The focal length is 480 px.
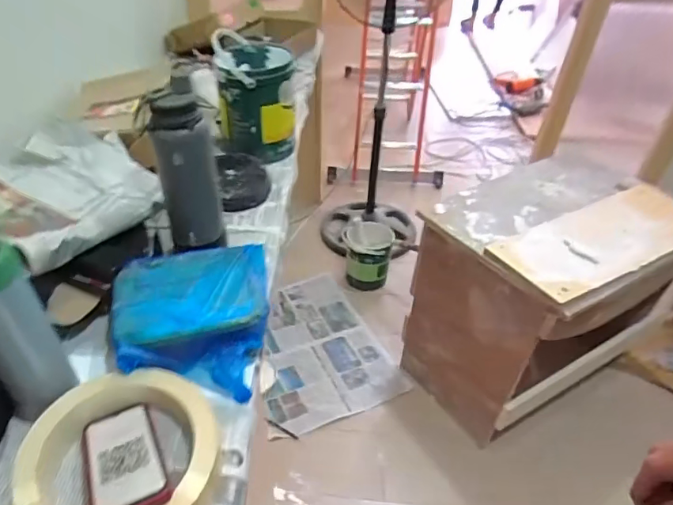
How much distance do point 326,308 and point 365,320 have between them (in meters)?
0.166

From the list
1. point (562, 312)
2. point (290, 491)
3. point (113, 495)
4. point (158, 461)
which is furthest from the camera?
point (290, 491)

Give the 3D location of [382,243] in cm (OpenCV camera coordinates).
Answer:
(16.9, -3.0, 192.3)

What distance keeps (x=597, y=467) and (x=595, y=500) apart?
99mm

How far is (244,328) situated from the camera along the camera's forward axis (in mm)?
619

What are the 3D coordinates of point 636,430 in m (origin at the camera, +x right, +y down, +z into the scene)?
(0.900, 0.548, 1.553)

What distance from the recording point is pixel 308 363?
169.1 centimetres

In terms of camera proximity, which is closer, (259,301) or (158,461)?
(158,461)

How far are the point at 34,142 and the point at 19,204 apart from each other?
5.34 inches

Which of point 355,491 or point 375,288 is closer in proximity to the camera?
point 355,491

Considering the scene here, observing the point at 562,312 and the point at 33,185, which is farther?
the point at 562,312

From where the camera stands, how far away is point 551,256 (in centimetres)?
115.9

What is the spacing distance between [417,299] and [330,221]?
42.51 inches

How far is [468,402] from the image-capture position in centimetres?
146.3

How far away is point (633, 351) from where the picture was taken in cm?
170.7

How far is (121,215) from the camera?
2.319 ft

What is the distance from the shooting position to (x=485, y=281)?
1.215m

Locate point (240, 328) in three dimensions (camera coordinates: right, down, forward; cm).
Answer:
(-12.7, 9.9, 61.6)

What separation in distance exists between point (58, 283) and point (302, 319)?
131.5cm

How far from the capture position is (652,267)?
118.7 centimetres

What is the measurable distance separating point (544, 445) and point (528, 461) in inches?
3.01

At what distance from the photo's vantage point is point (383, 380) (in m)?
1.660

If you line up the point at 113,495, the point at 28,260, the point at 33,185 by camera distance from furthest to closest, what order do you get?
the point at 33,185 → the point at 28,260 → the point at 113,495
